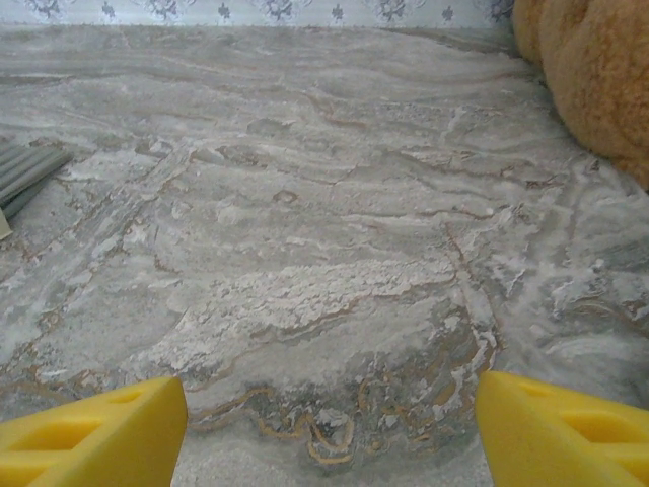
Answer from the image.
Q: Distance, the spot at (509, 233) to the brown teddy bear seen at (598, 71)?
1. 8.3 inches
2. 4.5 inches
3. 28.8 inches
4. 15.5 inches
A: 2. 4.5 inches
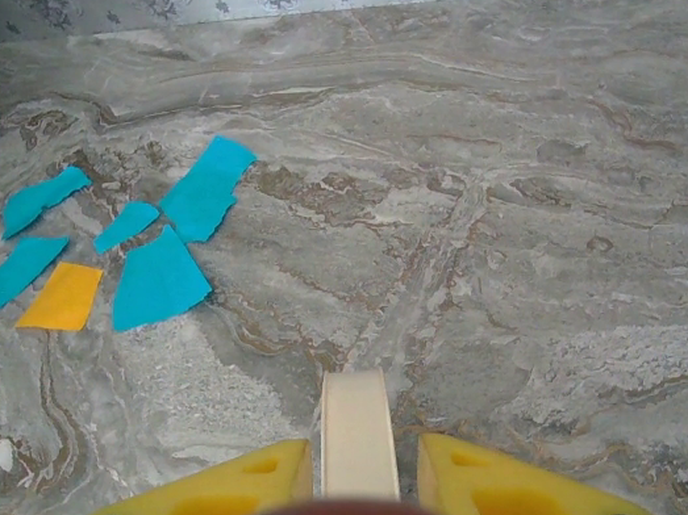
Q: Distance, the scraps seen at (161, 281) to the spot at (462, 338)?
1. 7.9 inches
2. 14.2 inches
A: 1. 7.9 inches
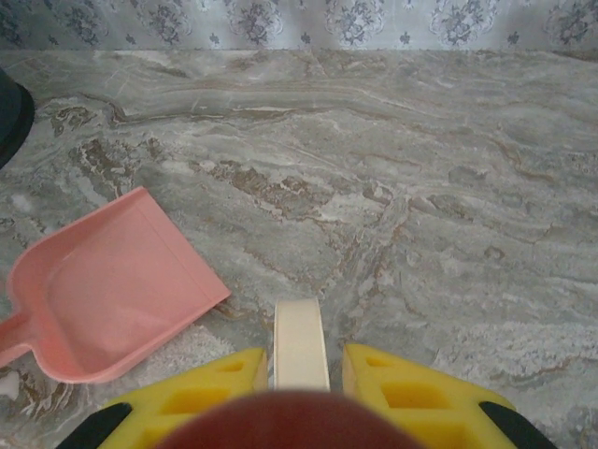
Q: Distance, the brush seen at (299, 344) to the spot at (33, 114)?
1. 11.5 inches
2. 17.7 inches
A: 2. 17.7 inches
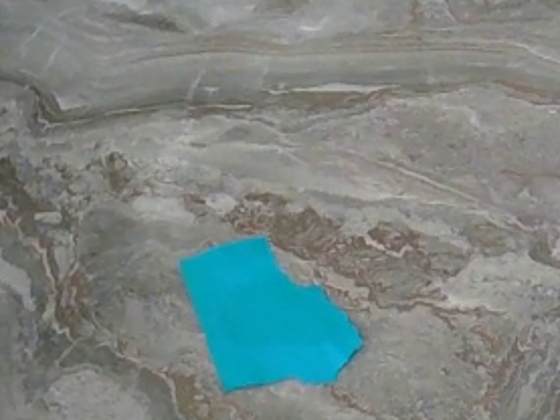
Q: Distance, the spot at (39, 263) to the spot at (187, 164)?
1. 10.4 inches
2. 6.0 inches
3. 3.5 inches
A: 3. 3.5 inches
